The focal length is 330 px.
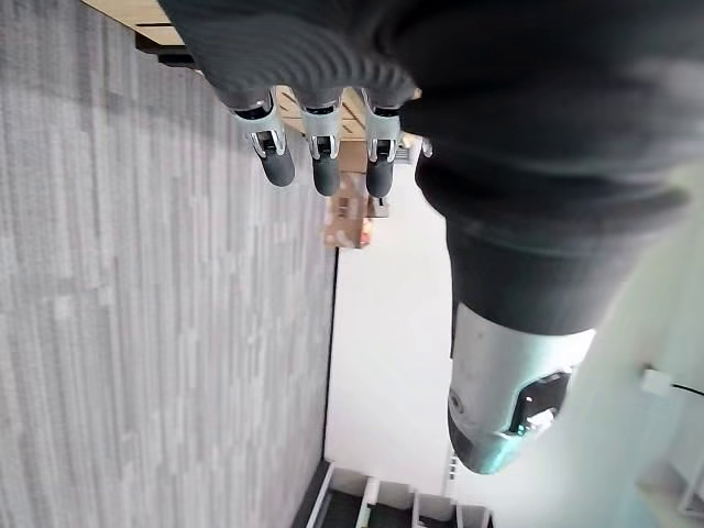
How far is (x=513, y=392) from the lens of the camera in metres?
0.09

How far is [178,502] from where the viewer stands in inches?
44.54

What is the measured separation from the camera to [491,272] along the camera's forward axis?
7.6 cm

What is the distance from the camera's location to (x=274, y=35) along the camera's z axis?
69 mm

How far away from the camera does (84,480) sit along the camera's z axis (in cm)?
80.2

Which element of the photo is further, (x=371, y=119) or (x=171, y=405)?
(x=171, y=405)

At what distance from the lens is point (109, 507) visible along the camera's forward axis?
2.870 ft

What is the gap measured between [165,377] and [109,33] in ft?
2.95

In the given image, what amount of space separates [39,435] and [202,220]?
673 millimetres

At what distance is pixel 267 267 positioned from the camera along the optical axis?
1541mm

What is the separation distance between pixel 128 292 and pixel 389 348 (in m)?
1.81

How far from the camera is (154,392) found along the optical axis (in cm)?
98.0

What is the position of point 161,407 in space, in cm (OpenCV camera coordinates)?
(-61.2, 40.4, 101.1)

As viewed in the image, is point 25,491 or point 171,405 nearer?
point 25,491

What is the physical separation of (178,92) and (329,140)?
1.03 meters

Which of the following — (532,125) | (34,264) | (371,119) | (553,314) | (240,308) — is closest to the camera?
(532,125)

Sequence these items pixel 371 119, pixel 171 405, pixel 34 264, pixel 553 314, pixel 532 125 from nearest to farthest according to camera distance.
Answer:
1. pixel 532 125
2. pixel 553 314
3. pixel 371 119
4. pixel 34 264
5. pixel 171 405

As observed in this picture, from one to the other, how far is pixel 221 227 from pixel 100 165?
17.40 inches

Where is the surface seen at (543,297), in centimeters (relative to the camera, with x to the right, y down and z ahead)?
(4.0, 0.5, 7.3)

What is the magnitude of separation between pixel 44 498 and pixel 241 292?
2.612ft

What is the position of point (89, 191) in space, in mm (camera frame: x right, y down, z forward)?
(-613, -186, 745)

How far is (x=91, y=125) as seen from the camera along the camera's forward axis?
2.396ft

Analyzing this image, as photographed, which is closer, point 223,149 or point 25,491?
point 25,491
